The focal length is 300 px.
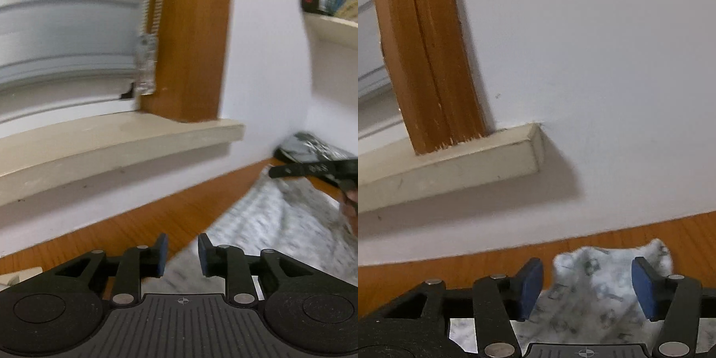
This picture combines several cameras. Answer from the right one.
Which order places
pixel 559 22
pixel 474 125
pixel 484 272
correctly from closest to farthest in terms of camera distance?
pixel 559 22 → pixel 474 125 → pixel 484 272

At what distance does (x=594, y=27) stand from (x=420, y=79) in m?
0.138

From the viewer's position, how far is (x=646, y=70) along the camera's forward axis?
8.07 inches

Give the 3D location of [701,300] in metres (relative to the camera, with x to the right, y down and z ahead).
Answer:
(0.049, 0.037, 0.074)

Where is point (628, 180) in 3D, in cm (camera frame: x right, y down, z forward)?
(7.7, 0.1, 24.5)

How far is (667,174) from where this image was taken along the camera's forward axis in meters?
0.239

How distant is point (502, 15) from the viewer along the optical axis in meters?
0.197

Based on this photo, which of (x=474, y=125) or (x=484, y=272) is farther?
(x=484, y=272)

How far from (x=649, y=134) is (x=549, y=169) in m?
0.088

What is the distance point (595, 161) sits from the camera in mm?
240

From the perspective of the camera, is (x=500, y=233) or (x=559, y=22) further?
(x=500, y=233)

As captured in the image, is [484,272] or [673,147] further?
[484,272]

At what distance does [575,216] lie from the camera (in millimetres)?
265

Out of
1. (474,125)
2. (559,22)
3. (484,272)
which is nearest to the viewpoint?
(559,22)

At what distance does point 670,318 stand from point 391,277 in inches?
12.16

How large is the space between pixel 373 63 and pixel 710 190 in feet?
1.259

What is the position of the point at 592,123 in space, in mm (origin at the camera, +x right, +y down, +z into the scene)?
(43, -43, 228)

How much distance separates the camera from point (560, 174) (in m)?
0.249

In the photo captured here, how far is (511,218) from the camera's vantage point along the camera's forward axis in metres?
0.273

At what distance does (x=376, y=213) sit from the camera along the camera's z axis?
289 millimetres

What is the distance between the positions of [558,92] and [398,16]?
14.6 cm

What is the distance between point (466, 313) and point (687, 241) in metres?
0.202

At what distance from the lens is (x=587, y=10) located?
191 millimetres
